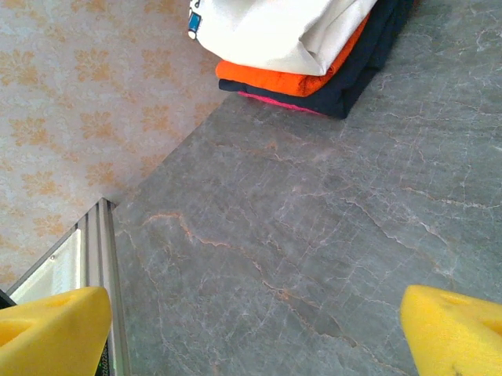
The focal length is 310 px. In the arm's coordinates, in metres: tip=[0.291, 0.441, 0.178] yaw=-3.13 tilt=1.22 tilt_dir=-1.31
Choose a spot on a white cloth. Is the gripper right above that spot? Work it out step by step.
White cloth: at (281, 35)
Going straight down, the gripper lands at: (390, 370)
Error right in the picture ≈ 0.003 m
Error up in the picture ≈ 0.241 m
Picture right, in the arm's axes = (cos(yaw), sin(yaw)) = (cos(-3.13), sin(-3.13)) = (-1.000, -0.012)
Picture up, in the arm's axes = (-sin(yaw), cos(yaw)) = (0.012, -1.000)
Move = error right × picture right + error up × picture up = 0.003 × (-1.000, -0.012) + 0.241 × (0.012, -1.000) = (0.000, -0.241) m
Target = tip + move = (0.291, 0.441) + (0.000, -0.241) = (0.291, 0.200) m
Length of the move = √(0.000² + (-0.241)²) = 0.241 m
Lined up (within 0.02 m)? 0.241 ≥ 0.02, so no
